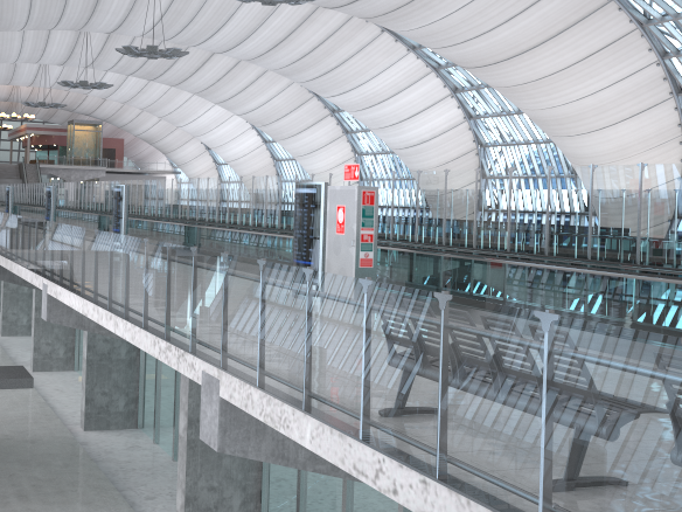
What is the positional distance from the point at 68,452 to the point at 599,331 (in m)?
23.3

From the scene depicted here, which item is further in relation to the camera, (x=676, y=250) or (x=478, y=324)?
(x=676, y=250)

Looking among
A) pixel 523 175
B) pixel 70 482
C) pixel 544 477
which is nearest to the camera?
pixel 544 477

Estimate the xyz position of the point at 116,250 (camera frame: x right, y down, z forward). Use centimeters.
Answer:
(-296, -7, 1347)

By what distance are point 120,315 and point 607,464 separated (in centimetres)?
939

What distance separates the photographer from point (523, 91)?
54.0m

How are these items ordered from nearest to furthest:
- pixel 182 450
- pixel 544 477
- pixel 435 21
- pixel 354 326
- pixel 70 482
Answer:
pixel 544 477, pixel 354 326, pixel 182 450, pixel 70 482, pixel 435 21

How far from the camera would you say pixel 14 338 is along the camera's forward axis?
153 ft

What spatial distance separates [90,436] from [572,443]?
2519cm

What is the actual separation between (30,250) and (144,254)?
925 cm

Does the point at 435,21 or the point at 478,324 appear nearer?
the point at 478,324

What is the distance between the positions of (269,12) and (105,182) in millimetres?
21813

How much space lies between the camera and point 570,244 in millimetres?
14942

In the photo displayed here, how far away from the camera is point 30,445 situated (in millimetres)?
26634

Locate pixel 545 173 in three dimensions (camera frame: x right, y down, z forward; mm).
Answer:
(3008, -1220, 15460)

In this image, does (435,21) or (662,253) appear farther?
(435,21)

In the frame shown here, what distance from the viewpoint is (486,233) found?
16.9 m

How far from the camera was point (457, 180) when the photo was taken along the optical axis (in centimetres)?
1770

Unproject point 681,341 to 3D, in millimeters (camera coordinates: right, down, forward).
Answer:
(1348, 337, 4247)

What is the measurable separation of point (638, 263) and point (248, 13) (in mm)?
50412

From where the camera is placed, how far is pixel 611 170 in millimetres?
14155

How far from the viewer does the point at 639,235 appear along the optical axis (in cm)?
1363

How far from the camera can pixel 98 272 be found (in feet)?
47.4
